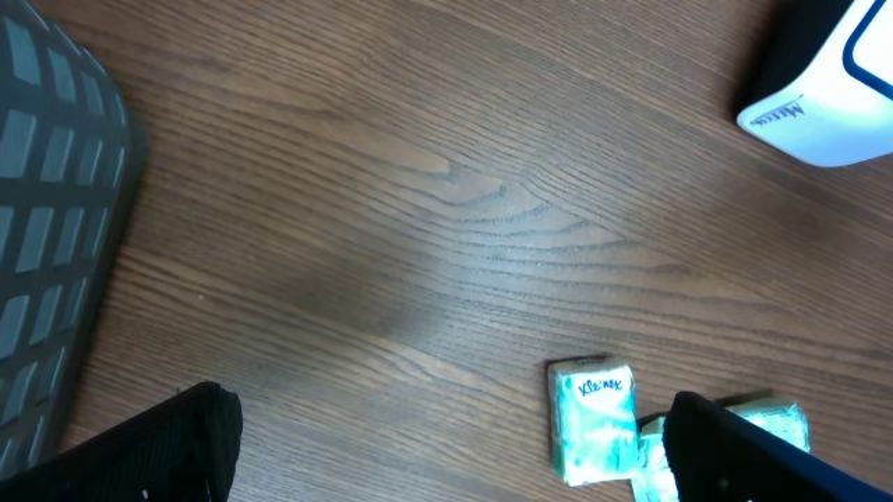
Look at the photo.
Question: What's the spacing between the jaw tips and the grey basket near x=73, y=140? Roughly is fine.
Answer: 19 cm

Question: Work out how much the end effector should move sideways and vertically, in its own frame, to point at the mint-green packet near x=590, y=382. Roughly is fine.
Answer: right: 9 cm and down: 13 cm

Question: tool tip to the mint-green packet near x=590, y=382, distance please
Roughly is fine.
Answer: 22 cm

